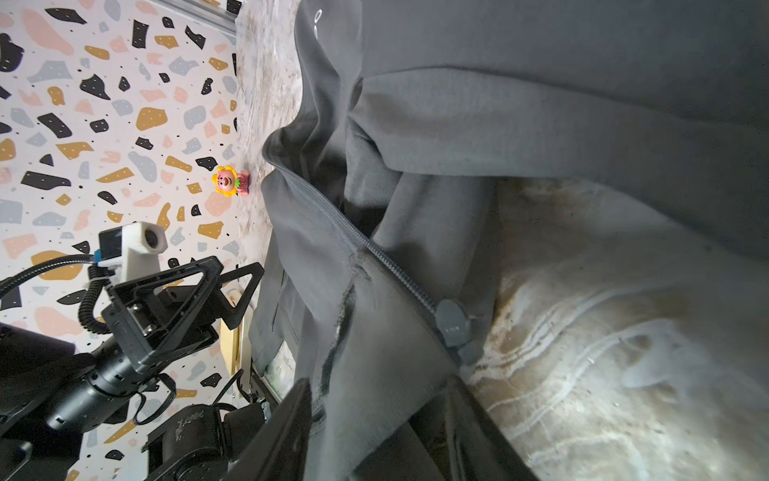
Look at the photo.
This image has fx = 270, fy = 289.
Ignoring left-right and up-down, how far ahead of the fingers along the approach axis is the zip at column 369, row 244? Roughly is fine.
~5 centimeters

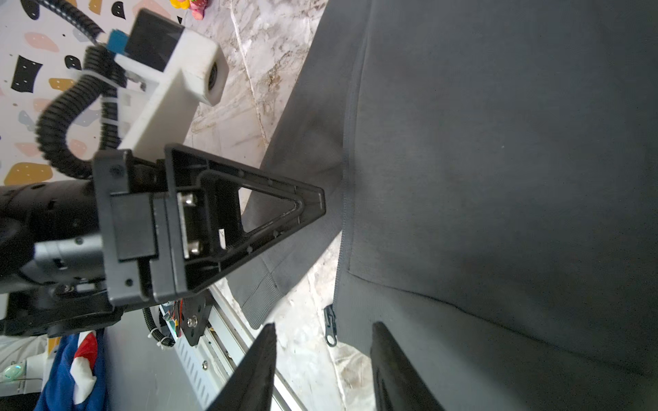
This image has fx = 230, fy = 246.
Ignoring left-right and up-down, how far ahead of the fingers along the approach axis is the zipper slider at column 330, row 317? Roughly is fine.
~6 centimeters

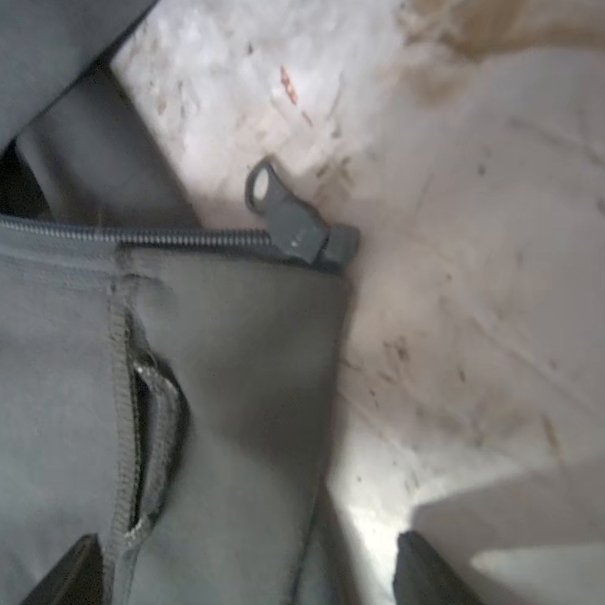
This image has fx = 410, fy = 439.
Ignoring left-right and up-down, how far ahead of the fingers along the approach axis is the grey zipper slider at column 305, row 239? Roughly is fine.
~3 centimeters

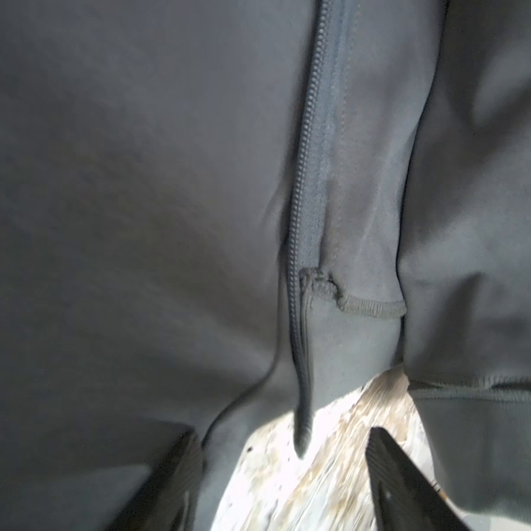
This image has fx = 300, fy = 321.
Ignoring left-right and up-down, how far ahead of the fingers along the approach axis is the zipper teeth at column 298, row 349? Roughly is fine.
~3 centimeters

